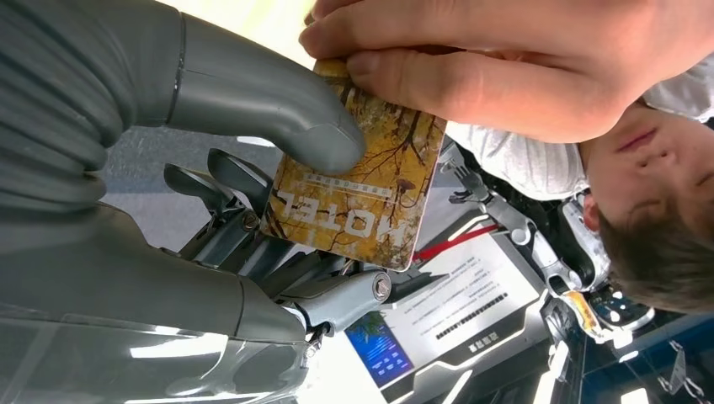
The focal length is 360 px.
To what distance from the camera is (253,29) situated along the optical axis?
1.204 feet

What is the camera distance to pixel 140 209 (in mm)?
1614

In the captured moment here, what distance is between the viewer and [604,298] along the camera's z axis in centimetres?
154.4

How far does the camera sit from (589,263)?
1483 mm

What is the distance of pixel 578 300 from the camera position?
154.2cm

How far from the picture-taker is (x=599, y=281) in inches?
59.58
